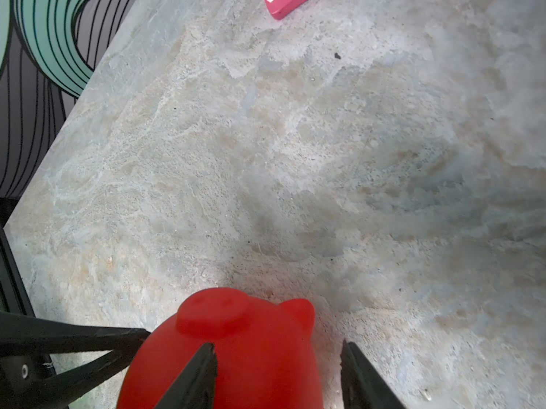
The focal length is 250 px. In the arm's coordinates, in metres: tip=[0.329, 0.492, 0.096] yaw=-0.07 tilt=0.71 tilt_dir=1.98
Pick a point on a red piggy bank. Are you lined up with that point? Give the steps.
Red piggy bank: at (267, 401)
Where the gripper would land if lowered vertically: (284, 345)
Gap right in the picture ≈ -0.002 m
Gap up in the picture ≈ -0.015 m
Picture right, in the arm's axes = (cos(yaw), sin(yaw)) = (cos(-0.07), sin(-0.07)) = (0.998, -0.070)
Picture up, in the arm's axes = (-sin(yaw), cos(yaw)) = (0.070, 0.998)
Move = gap right × picture right + gap up × picture up = -0.002 × (0.998, -0.070) + (-0.015) × (0.070, 0.998) = (-0.003, -0.015) m
New position = tip + move = (0.329, 0.492) + (-0.003, -0.015) = (0.326, 0.477) m
Distance to move = √((-0.003)² + (-0.015)²) = 0.015 m
Lined up (within 0.02 m)? 0.015 < 0.02, so yes
